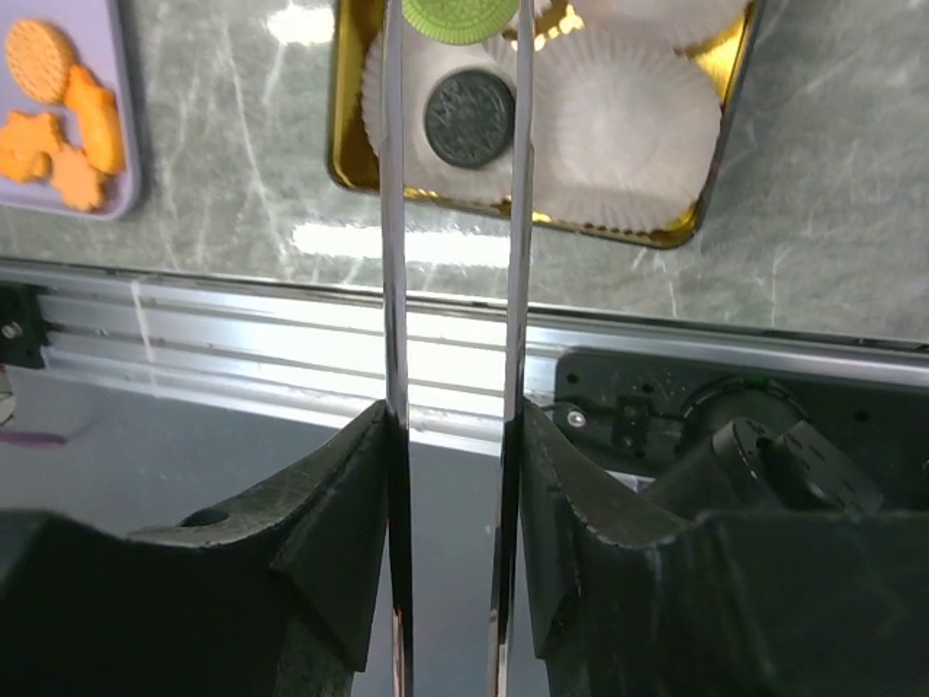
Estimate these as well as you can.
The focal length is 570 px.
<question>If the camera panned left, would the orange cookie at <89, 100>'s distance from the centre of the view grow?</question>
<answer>no</answer>
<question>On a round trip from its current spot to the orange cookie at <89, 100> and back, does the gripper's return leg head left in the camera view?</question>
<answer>no</answer>
